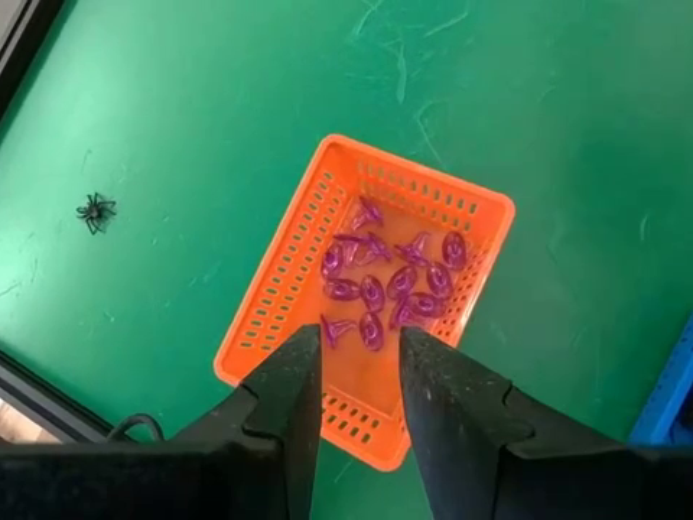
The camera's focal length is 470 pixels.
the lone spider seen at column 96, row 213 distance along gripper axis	26.1 cm.
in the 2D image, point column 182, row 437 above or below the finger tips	Below.
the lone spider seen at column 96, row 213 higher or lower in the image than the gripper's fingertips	Higher.
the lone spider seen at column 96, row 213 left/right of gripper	Left.
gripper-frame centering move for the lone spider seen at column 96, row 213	18.7 cm left, 3.2 cm down.
